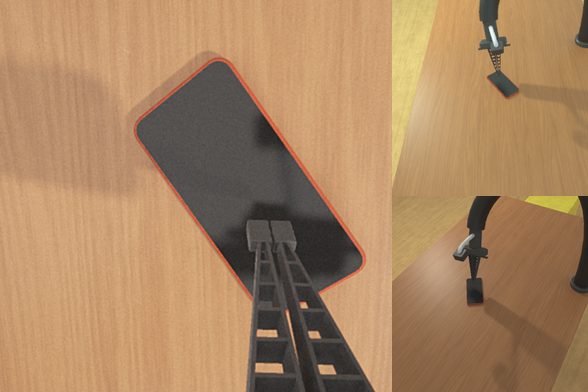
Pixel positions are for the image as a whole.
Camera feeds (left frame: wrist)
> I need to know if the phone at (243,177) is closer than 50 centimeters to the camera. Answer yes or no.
Yes
